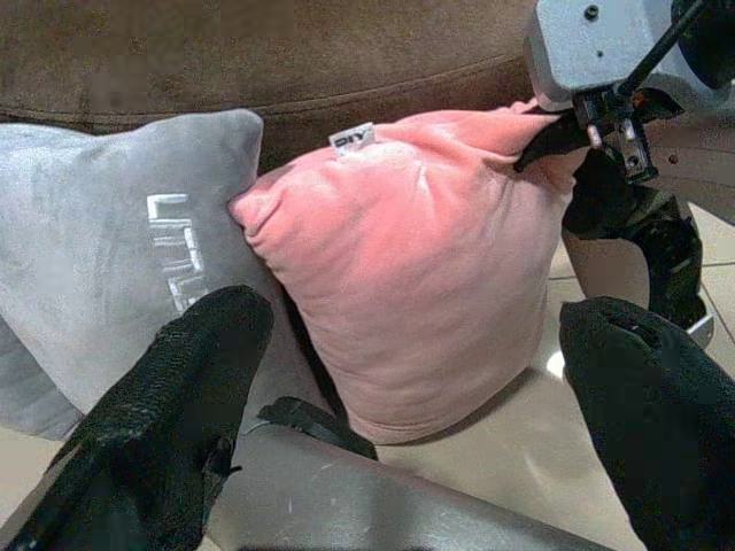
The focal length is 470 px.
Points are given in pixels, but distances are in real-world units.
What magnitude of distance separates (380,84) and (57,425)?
1.694 feet

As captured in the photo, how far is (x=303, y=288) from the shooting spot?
35.2 cm

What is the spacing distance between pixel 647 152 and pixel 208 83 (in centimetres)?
27.0

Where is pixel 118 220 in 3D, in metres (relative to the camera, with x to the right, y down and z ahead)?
(-0.150, -0.032, 0.275)

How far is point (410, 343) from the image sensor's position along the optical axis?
15.62 inches

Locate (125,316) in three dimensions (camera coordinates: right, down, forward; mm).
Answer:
(-163, 27, 308)

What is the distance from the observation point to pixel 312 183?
0.305 meters

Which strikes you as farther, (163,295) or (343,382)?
(343,382)

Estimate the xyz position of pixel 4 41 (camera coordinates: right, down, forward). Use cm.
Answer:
(-26.5, -16.8, 33.6)

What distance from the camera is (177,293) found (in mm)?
303

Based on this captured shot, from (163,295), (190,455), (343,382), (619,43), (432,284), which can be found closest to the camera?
(190,455)

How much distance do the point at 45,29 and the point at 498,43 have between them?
32.3 centimetres

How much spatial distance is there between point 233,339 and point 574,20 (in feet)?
0.674

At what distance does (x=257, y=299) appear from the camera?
0.328ft

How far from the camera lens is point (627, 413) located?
80mm

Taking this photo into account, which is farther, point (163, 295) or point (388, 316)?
point (388, 316)

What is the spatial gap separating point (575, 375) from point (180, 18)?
1.097ft

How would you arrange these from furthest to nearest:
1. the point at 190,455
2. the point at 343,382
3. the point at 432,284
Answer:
the point at 343,382
the point at 432,284
the point at 190,455

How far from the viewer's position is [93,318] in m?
0.310

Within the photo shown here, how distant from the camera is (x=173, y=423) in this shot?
61 millimetres

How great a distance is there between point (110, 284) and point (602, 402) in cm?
29.5

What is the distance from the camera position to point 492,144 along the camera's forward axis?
31.3 centimetres

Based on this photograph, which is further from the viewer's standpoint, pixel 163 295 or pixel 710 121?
pixel 163 295
